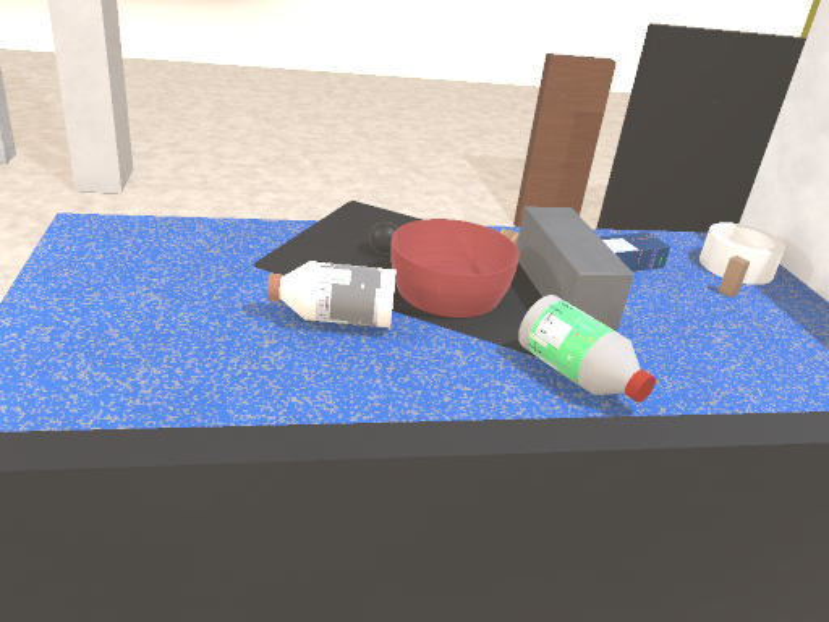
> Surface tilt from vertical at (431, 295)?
Around 14°
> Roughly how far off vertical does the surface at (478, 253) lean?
Around 14°
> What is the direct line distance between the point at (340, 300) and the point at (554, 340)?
Around 228 millimetres
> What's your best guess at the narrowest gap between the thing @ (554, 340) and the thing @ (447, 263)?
Around 69 millimetres
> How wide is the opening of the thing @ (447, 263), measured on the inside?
Around 151 millimetres
